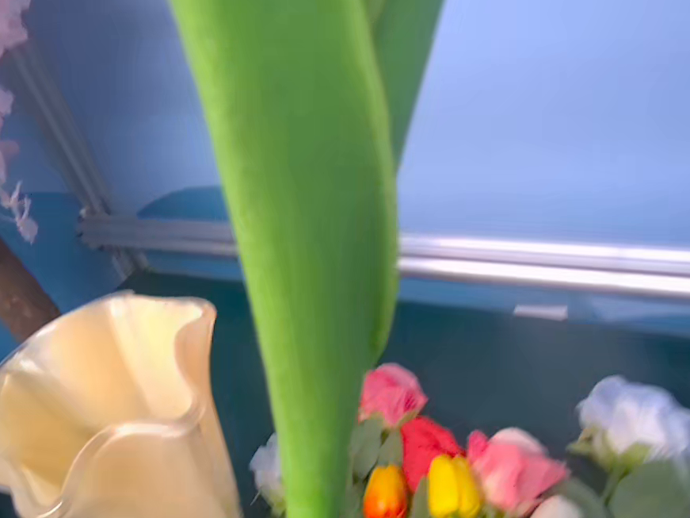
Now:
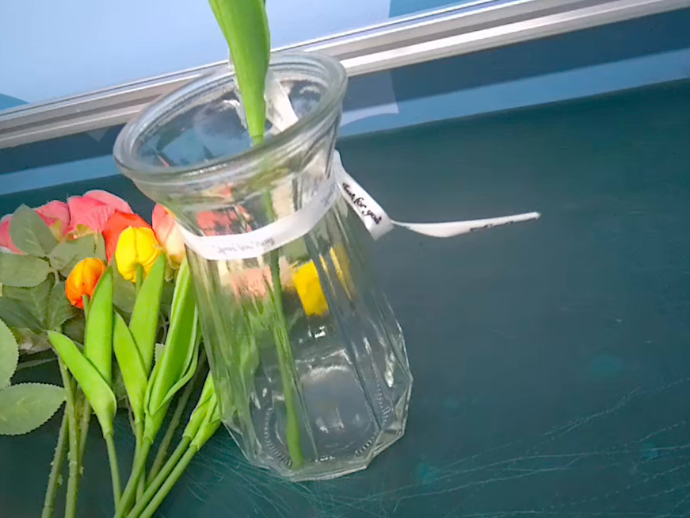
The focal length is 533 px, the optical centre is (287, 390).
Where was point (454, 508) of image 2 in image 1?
out of view
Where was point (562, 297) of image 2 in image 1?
out of view
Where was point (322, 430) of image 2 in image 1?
out of view
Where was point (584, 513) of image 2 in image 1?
out of view
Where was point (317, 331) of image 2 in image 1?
out of view
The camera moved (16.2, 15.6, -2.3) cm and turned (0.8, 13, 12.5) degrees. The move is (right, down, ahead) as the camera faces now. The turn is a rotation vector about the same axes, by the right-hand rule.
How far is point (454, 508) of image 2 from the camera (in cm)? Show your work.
Same point in image 1: out of view, so can't triangulate
Depth: about 27.6 cm
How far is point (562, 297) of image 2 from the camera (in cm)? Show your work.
Same point in image 1: out of view, so can't triangulate
Depth: about 34.6 cm
